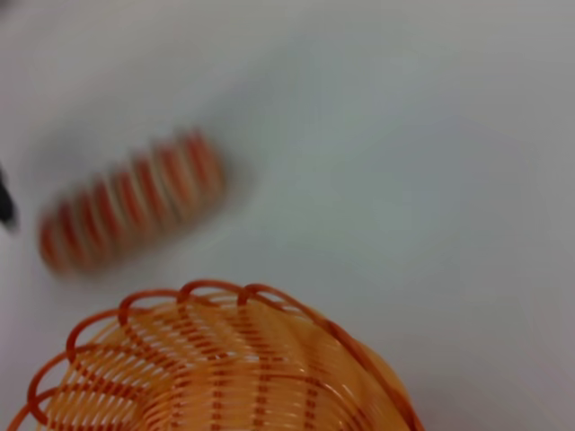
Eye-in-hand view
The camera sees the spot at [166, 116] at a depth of 47.7 cm.
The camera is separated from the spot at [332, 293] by 31.7 cm.
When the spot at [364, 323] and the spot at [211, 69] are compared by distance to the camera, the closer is the spot at [364, 323].
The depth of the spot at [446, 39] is 39.1 cm.
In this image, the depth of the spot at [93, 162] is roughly 48.5 cm.
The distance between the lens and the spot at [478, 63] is 36.7 cm.
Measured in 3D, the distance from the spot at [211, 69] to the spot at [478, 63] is 23.3 cm.
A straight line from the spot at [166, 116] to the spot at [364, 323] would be 27.5 cm long.
